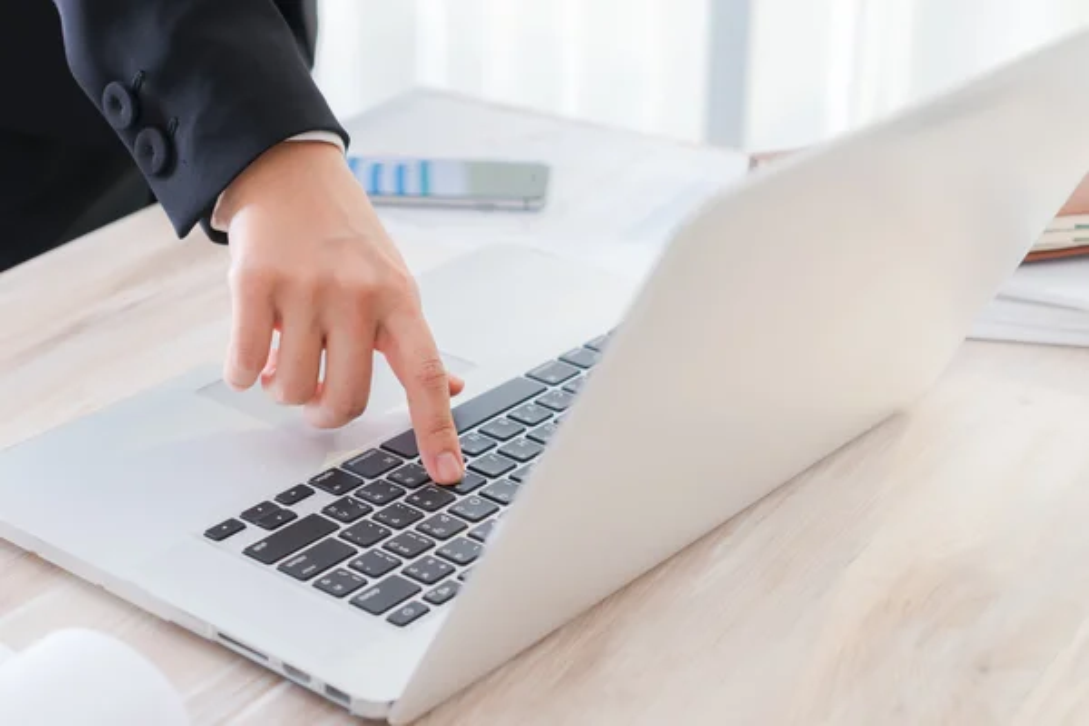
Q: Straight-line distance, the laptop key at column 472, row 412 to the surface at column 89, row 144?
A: I'd say 471 mm.
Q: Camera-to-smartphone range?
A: It's about 1422 mm away.
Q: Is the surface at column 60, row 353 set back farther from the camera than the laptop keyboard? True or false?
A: true
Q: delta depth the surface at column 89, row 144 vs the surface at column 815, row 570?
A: 467 mm more distance.
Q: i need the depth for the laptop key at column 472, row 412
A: Around 1123 mm.
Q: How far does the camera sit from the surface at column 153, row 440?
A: Roughly 1106 mm.
